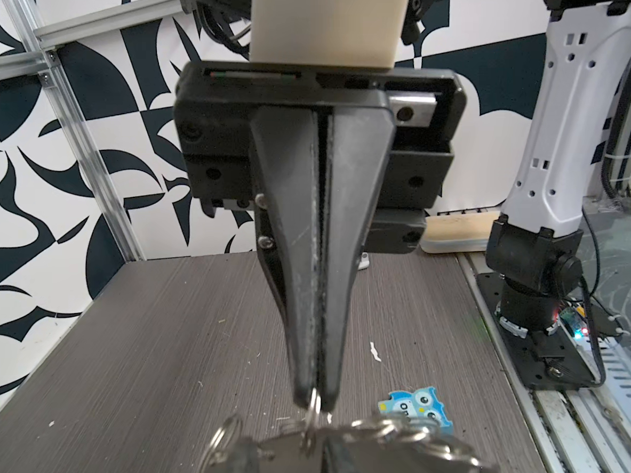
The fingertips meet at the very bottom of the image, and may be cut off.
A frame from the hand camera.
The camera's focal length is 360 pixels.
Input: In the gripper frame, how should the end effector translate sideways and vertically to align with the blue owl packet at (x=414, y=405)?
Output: 145 mm right, 230 mm down
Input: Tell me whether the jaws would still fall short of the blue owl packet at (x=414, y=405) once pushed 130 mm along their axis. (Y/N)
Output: Y
